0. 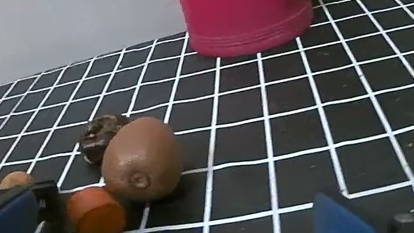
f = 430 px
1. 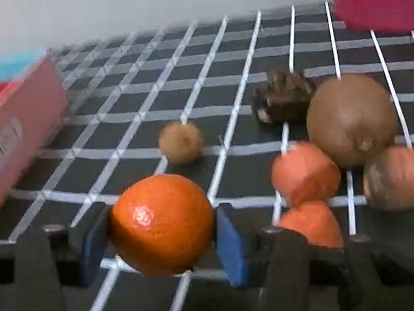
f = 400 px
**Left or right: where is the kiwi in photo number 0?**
left

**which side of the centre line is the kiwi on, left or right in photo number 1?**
right

